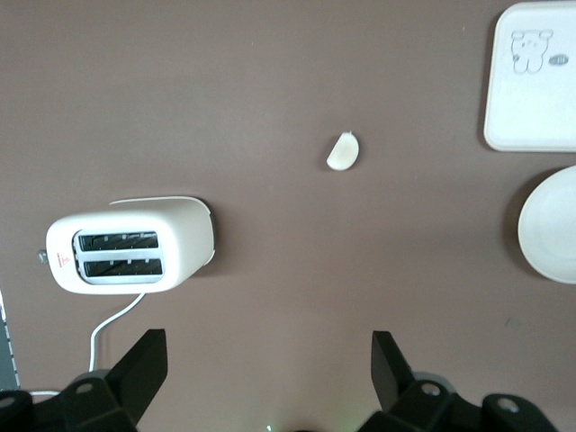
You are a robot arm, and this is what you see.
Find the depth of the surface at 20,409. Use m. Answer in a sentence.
That's 0.095 m.
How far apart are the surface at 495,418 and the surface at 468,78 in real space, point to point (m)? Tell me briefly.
Around 0.602 m.
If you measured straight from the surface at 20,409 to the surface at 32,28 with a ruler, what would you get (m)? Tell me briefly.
Estimated: 0.779 m.
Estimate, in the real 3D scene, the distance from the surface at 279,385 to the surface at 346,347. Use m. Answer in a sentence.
It's about 0.163 m.
